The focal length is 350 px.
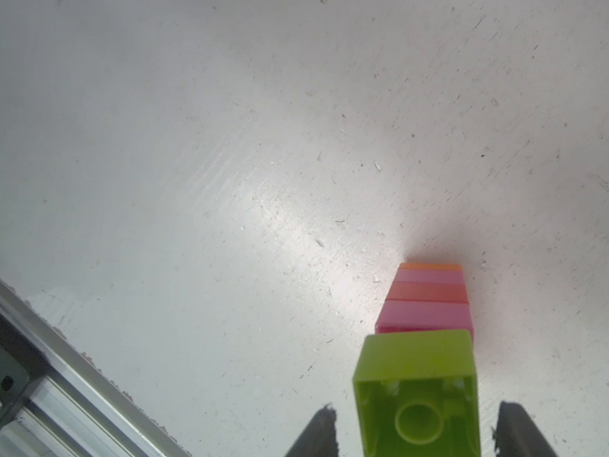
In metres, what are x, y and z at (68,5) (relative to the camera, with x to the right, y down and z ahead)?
(-0.111, -0.102, 0.206)

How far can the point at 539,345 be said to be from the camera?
156mm

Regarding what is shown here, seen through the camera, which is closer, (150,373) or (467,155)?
(467,155)

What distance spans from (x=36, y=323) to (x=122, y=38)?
0.531 ft

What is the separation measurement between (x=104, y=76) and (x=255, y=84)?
0.261 ft

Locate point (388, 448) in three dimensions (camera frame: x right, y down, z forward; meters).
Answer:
(0.023, 0.055, 0.092)

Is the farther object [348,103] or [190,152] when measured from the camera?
[190,152]

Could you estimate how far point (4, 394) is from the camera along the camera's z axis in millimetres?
256

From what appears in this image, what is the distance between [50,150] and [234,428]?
0.17m

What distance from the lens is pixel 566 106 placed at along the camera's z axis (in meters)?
0.13

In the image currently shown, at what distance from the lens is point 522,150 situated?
0.14 metres

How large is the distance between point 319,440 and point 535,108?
15.0 centimetres

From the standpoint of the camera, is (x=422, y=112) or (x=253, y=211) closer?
(x=422, y=112)

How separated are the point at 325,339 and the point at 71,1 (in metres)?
0.20

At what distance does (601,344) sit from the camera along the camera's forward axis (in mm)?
145

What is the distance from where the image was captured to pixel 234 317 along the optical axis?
20.9 centimetres

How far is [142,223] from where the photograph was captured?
216 mm

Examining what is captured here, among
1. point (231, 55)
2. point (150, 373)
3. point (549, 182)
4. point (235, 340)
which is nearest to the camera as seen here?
point (549, 182)

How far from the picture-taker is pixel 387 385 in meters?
0.09

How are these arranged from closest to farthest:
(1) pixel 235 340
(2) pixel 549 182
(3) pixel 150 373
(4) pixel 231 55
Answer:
(2) pixel 549 182 → (4) pixel 231 55 → (1) pixel 235 340 → (3) pixel 150 373

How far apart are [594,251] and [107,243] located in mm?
256

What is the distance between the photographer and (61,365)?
25.1 cm

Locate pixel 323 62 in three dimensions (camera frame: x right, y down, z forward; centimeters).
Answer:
(1.0, -7.3, 16.8)
